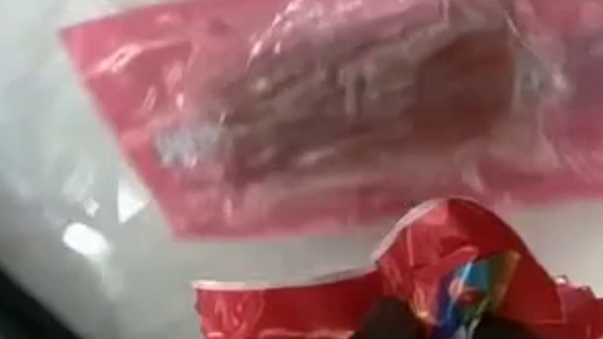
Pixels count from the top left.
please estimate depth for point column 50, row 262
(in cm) 17.8 cm
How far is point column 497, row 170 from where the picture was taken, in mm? 125 mm
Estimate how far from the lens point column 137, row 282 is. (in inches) 6.7 in
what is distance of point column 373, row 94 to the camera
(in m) 0.127 m
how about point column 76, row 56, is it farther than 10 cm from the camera yes
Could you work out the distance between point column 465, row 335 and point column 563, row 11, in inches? 2.3 in
